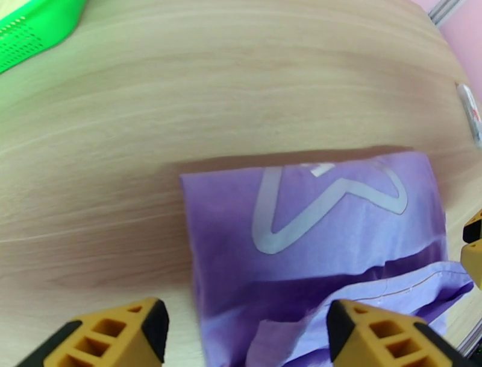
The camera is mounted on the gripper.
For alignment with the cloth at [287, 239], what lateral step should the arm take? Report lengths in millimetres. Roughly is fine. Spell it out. right by twenty-three millimetres
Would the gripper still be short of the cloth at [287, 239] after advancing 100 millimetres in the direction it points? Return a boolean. false
